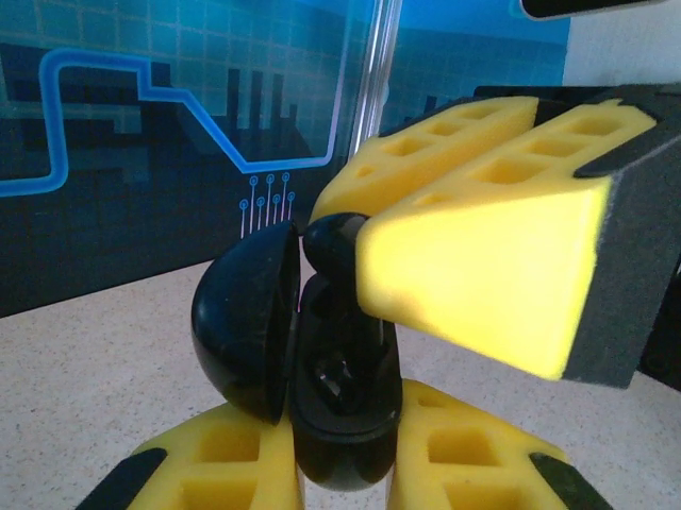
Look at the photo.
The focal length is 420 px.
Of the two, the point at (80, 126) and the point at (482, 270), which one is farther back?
the point at (80, 126)
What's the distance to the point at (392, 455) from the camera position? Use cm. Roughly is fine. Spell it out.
seven centimetres
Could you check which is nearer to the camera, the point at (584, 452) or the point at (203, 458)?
the point at (203, 458)
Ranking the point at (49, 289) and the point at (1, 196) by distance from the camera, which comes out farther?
the point at (49, 289)
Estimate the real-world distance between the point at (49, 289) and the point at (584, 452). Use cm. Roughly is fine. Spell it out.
sixty-four centimetres
